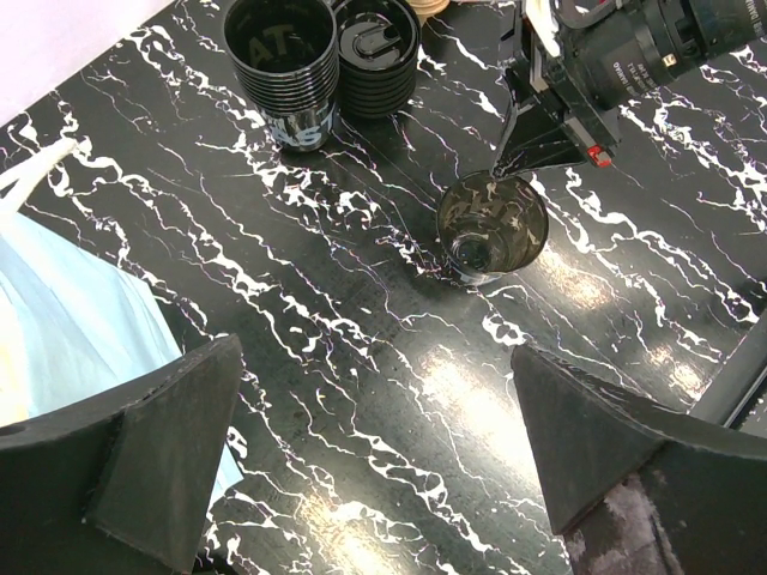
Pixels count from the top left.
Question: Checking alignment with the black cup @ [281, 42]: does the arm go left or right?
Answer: It's left for the black cup @ [281, 42].

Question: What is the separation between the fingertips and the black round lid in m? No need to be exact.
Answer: approx 0.40 meters

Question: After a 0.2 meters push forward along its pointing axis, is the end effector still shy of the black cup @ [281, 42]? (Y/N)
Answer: Y

